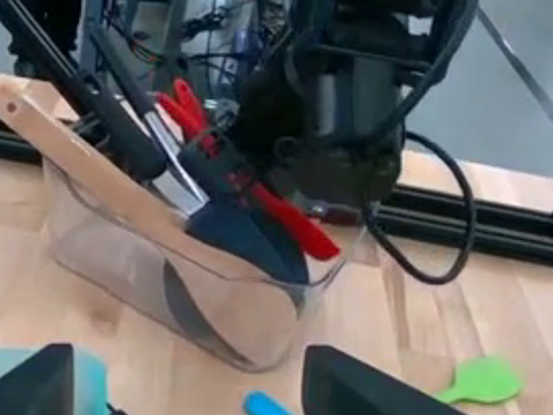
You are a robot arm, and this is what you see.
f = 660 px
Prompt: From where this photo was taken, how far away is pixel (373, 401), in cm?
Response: Estimated at 8.5 cm.

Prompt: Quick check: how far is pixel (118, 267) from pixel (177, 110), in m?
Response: That's roughly 0.152 m.

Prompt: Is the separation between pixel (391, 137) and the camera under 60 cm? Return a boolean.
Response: true

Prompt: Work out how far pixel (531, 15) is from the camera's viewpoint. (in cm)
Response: Pixel (531, 15) sits about 457.8 cm away.

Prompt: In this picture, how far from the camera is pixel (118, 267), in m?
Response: Its depth is about 0.536 m.

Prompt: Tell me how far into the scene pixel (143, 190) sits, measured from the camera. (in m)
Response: I'd say 0.516 m.

